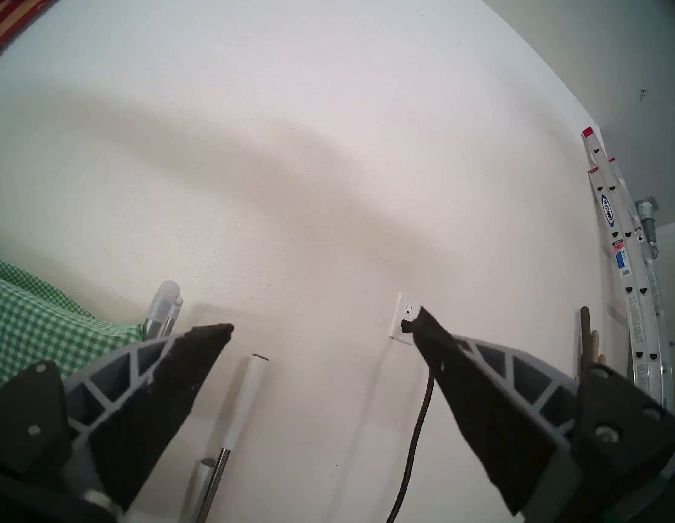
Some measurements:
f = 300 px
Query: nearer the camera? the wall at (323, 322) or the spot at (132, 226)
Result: spot at (132, 226)
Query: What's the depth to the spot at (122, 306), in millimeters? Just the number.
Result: 444
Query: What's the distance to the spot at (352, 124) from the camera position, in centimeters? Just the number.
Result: 75.0
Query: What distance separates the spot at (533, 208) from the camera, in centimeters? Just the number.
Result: 106.9
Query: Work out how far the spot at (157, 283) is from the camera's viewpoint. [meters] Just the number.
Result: 0.476
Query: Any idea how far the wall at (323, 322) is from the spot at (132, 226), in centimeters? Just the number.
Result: 40.1
